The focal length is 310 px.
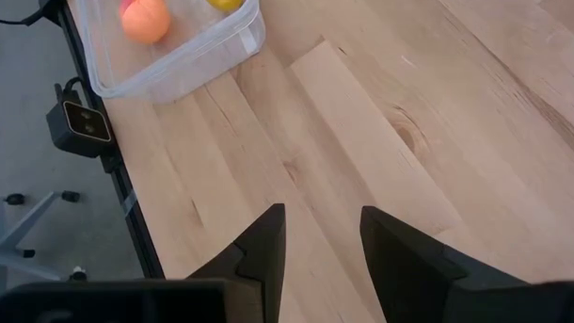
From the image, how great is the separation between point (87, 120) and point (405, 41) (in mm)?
315

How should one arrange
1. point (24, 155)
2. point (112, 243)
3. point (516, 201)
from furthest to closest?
point (24, 155) → point (112, 243) → point (516, 201)

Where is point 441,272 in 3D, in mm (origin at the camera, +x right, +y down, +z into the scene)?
(32, 23, 61)

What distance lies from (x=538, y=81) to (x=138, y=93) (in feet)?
1.037

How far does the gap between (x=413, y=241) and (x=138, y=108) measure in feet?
1.101

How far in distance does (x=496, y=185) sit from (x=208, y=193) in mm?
233

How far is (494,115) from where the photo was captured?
224 mm

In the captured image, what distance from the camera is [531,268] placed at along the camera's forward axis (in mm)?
196

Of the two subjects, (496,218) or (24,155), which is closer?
(496,218)

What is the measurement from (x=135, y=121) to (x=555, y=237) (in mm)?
381

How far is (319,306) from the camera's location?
0.232 meters

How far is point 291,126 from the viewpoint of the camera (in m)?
0.274

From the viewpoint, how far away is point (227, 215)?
27.4 centimetres

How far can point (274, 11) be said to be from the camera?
309 millimetres

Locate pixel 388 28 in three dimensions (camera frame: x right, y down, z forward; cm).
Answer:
(8.8, -11.5, 26.6)

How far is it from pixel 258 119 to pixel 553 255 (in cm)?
24.2

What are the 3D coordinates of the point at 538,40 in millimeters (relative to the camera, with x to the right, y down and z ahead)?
(188, -90, 226)

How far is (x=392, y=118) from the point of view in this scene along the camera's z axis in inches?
9.74

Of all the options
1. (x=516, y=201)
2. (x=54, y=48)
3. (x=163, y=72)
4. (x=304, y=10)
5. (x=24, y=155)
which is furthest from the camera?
(x=54, y=48)

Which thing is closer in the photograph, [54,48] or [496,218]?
[496,218]

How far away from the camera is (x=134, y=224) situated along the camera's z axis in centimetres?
30.6

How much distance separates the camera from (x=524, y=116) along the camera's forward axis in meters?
0.217

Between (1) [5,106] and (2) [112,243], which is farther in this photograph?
(1) [5,106]
